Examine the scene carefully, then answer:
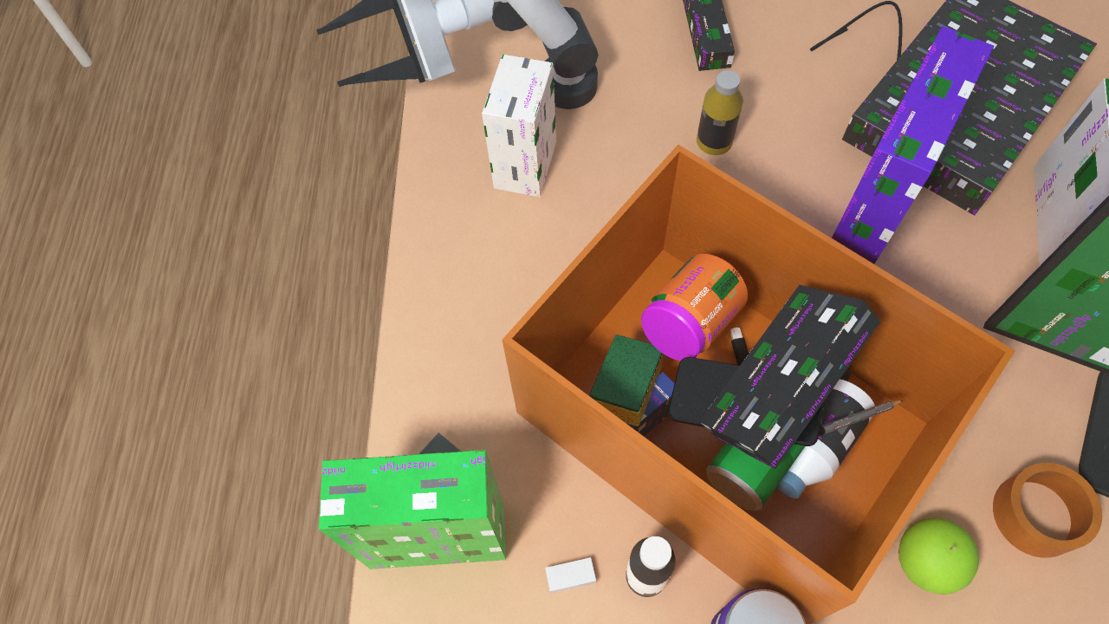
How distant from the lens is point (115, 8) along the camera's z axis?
2411 mm

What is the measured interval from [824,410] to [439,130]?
662 mm

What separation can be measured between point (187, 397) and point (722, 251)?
133.3 centimetres

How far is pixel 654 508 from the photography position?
0.975 meters

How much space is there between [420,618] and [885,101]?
888 millimetres

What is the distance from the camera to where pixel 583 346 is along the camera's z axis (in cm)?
110.5

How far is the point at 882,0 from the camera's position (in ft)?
4.406

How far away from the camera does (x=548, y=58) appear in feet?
4.169

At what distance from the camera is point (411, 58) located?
1127 millimetres

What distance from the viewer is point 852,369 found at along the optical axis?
3.509 feet

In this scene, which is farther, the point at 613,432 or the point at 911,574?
the point at 911,574

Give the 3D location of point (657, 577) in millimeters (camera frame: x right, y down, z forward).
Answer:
(102, 265, 878)

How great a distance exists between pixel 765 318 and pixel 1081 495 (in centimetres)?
39.7

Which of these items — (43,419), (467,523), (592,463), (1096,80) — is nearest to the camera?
(467,523)

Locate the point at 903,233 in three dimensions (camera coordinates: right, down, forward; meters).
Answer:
(0.462, -0.104, 1.166)

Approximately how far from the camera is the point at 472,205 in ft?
3.949

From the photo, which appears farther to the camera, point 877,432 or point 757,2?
point 757,2
